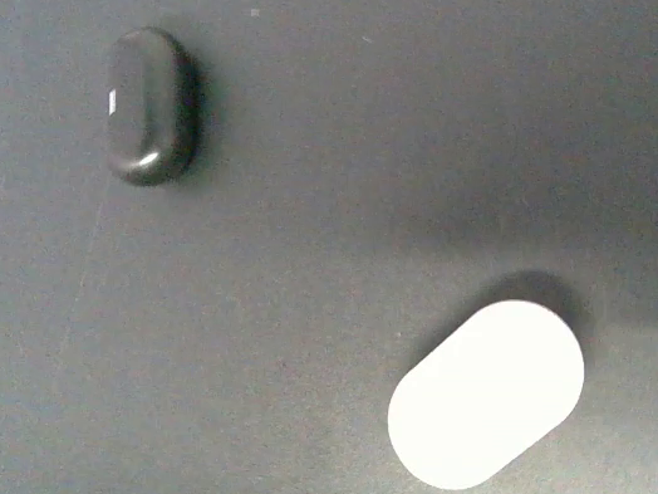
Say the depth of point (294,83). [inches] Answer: 8.7
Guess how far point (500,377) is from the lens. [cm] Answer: 16.0
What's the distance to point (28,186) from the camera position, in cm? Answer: 28.7
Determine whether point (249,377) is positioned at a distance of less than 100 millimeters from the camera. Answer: No.
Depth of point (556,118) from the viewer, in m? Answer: 0.175
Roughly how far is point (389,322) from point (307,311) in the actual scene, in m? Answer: 0.034
